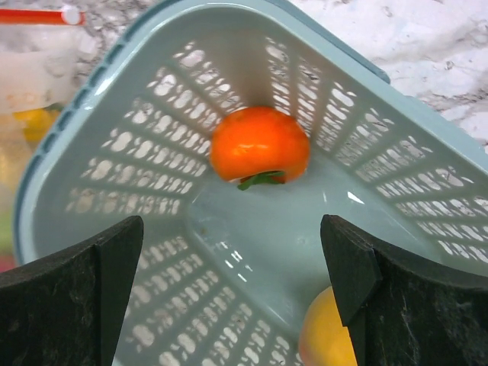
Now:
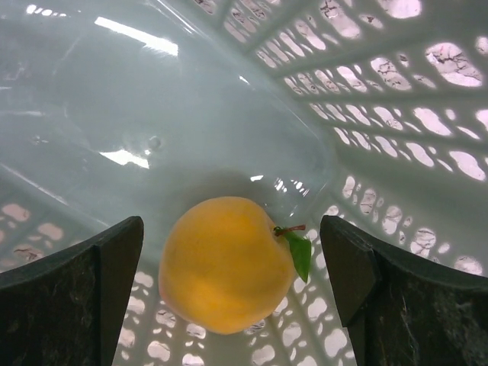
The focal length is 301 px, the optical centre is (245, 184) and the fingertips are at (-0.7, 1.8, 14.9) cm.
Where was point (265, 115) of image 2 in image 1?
[382, 229]
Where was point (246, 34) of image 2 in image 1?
[370, 177]
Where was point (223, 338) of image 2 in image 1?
out of view
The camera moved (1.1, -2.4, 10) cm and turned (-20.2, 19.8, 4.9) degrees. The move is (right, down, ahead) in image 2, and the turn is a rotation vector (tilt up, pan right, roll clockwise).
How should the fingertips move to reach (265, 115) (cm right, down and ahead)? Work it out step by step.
Match in image 1: (382, 229)
Lens distortion: small
Corrected for the turn = (382, 229) rotated by (20.2, -19.8, -4.9) degrees = (269, 115)
Parallax in x = 269 - 265 = 4 px, too small to triangulate
Estimated depth: about 20.9 cm
Right of the camera = (x - centre x) * depth / focal length = (265 - 245) * 20.9 / 301 = 1.4 cm
Down from the camera = (y - centre y) * depth / focal length = (115 - 184) * 20.9 / 301 = -4.8 cm
Offset = (right, down, depth) - fingertips = (1.4, -4.8, 20.9) - (-0.7, 1.8, 14.9) = (2.1, -6.6, 6.0) cm
If I closed now, would that point be between the fingertips? no
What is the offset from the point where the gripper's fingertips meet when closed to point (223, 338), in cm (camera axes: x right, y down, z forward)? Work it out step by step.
Match in image 1: out of view, so can't triangulate
Estimated depth: about 17.7 cm
Right of the camera = (x - centre x) * depth / focal length = (223 - 245) * 17.7 / 301 = -1.3 cm
Down from the camera = (y - centre y) * depth / focal length = (338 - 184) * 17.7 / 301 = 9.1 cm
Offset = (right, down, depth) - fingertips = (-1.3, 9.1, 17.7) - (-0.7, 1.8, 14.9) = (-0.6, 7.3, 2.8) cm
If I closed now, would that point be between the fingertips? no
